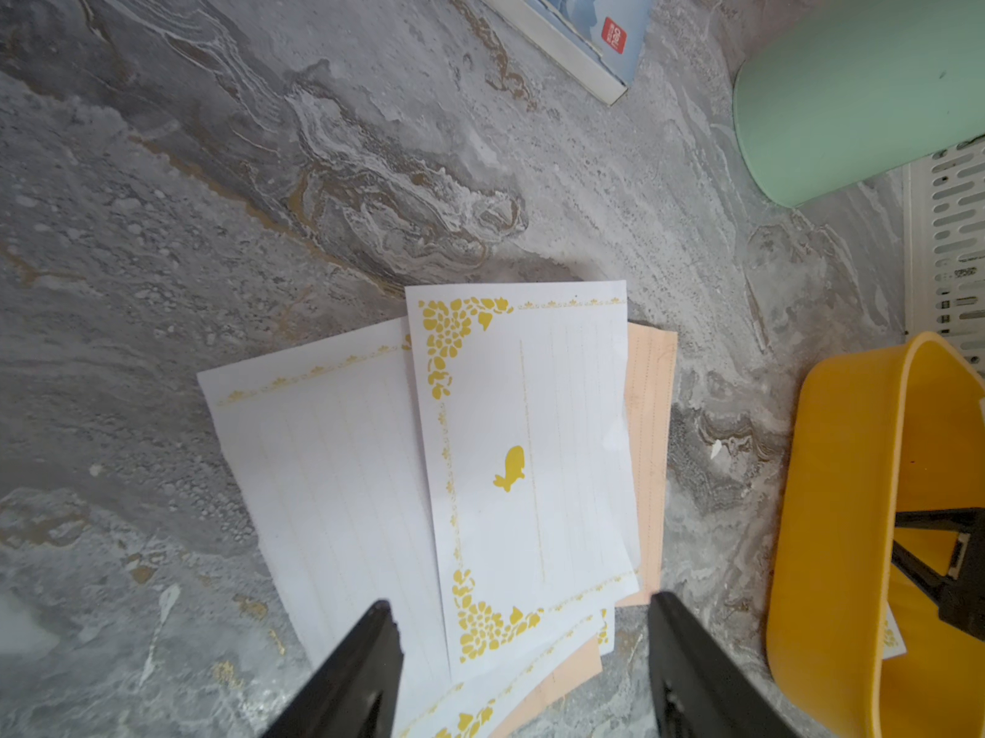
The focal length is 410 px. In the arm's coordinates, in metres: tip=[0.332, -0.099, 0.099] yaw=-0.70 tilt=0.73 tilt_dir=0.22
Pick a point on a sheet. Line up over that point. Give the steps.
Sheet: at (519, 355)
Where the gripper would land: (431, 533)
Offset right in the image ~ 0.036 m
Offset up in the image ~ 0.067 m
Image right, in the arm's axes = (cos(yaw), sin(yaw)) = (cos(-0.70), sin(-0.70)) = (0.765, -0.644)
Image up, in the arm's axes = (-sin(yaw), cos(yaw)) = (0.644, 0.765)
Move = offset right * image right + offset up * image up = 0.036 * (0.765, -0.644) + 0.067 * (0.644, 0.765) = (0.071, 0.028) m
Goal = tip + move = (0.332, -0.099) + (0.071, 0.028) = (0.403, -0.071) m
Distance to move = sqrt(0.071**2 + 0.028**2) = 0.076 m
Lined up before the move (within 0.02 m)? 0.076 >= 0.02, so no
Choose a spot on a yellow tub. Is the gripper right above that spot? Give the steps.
Yellow tub: at (893, 447)
Where the gripper would land: (431, 533)
Offset right in the image ~ 0.231 m
Offset up in the image ~ 0.026 m
Image right, in the arm's axes = (cos(yaw), sin(yaw)) = (cos(-0.70), sin(-0.70)) = (0.765, -0.644)
Image up, in the arm's axes = (-sin(yaw), cos(yaw)) = (0.644, 0.765)
Move = offset right * image right + offset up * image up = 0.231 * (0.765, -0.644) + 0.026 * (0.644, 0.765) = (0.193, -0.129) m
Goal = tip + move = (0.332, -0.099) + (0.193, -0.129) = (0.525, -0.228) m
Distance to move = sqrt(0.193**2 + (-0.129)**2) = 0.232 m
Lined up (within 0.02 m)? 0.232 >= 0.02, so no
